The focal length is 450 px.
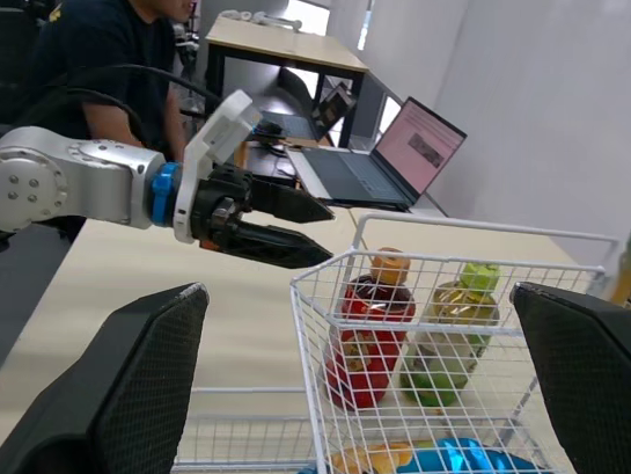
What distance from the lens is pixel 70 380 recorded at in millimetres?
62

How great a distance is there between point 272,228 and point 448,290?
162 millimetres

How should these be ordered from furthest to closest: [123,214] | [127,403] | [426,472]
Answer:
[123,214]
[426,472]
[127,403]

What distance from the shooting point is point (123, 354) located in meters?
0.07

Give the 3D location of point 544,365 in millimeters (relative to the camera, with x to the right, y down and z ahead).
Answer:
(46, 26, 88)

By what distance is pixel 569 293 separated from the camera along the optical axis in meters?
0.09

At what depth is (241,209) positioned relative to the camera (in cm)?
34.4

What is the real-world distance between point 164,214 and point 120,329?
28.2 cm

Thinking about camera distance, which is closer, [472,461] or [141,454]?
[141,454]

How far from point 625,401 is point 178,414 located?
0.240ft

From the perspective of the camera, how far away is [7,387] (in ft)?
1.23

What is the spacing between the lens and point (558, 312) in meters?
0.08

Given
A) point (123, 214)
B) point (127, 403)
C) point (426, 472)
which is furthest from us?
point (123, 214)

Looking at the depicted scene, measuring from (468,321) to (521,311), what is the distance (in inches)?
11.42

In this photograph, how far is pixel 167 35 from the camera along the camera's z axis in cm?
107.7

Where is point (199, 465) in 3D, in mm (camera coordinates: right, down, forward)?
(-91, 179, 348)

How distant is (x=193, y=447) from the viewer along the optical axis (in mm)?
362

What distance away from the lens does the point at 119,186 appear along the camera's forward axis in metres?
0.33

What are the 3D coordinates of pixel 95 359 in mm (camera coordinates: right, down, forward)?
(-32, 18, 65)

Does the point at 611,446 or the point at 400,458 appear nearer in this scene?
the point at 611,446

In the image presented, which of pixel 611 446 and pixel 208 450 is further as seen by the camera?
pixel 208 450

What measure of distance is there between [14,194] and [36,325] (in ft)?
0.62
